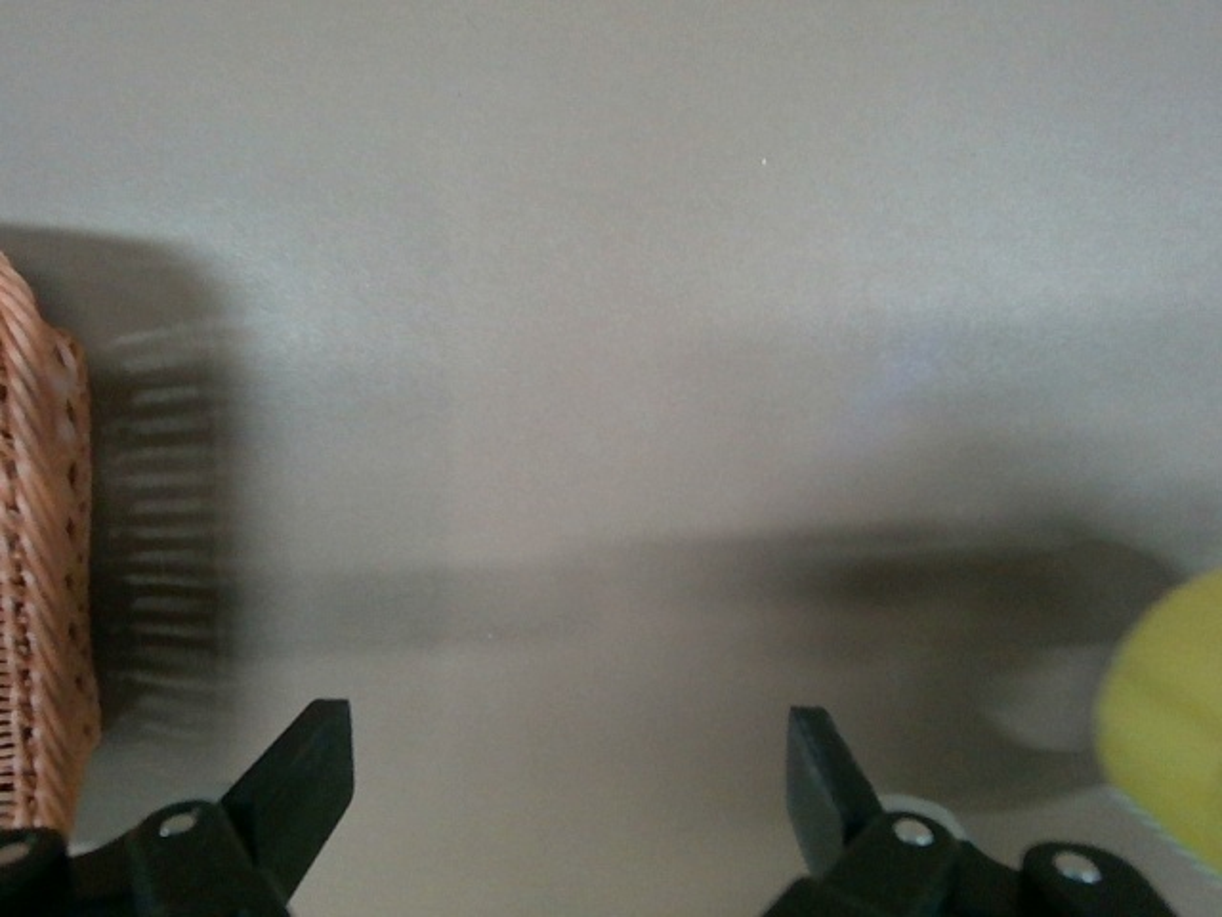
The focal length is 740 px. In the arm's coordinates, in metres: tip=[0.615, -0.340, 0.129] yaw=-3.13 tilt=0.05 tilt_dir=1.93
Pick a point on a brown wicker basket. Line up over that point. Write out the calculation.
Brown wicker basket: at (48, 688)
Going straight down, the gripper lands at: (584, 579)
Error right in the image ≈ -0.167 m
Error up in the image ≈ -0.012 m
Image right, in the arm's axes = (cos(yaw), sin(yaw)) = (cos(-3.13), sin(-3.13)) = (-1.000, -0.012)
Image up, in the arm's axes = (-sin(yaw), cos(yaw)) = (0.012, -1.000)
Move = error right × image right + error up × image up = -0.167 × (-1.000, -0.012) + (-0.012) × (0.012, -1.000) = (0.167, 0.014) m
New position = tip + move = (0.615, -0.340) + (0.167, 0.014) = (0.782, -0.326) m
Distance to move = √(0.167² + 0.014²) = 0.168 m
Lined up to begin with (within 0.02 m)? 0.168 ≥ 0.02, so no
